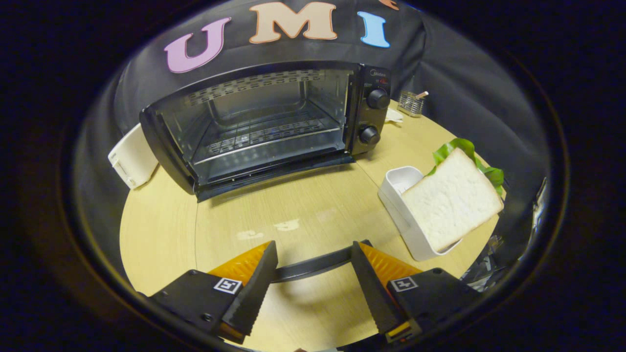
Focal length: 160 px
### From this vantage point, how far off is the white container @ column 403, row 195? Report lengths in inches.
8 in

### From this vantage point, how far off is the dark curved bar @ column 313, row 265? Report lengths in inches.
6 in

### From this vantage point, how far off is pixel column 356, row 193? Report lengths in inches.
10 in

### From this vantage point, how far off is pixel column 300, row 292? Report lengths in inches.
5 in

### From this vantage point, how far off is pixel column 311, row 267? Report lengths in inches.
6 in

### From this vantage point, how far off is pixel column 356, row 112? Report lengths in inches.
8 in

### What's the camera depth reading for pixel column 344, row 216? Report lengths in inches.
8 in

